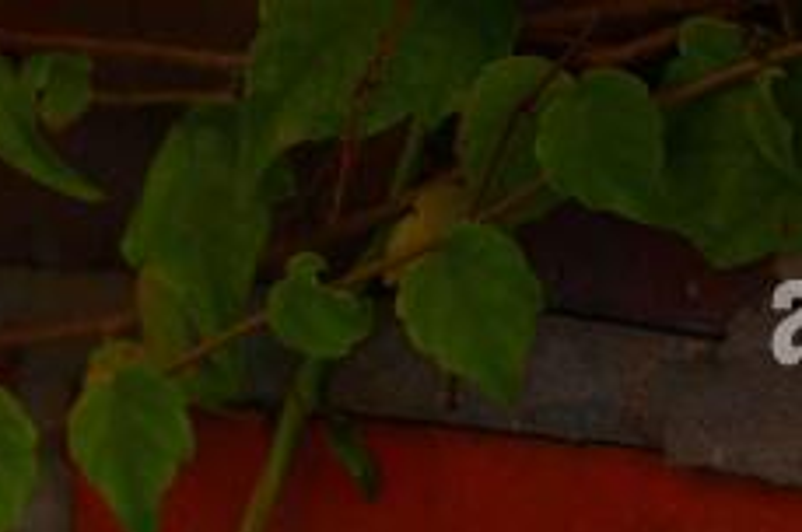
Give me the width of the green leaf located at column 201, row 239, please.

0.7 inches

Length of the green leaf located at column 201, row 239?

1.4 inches

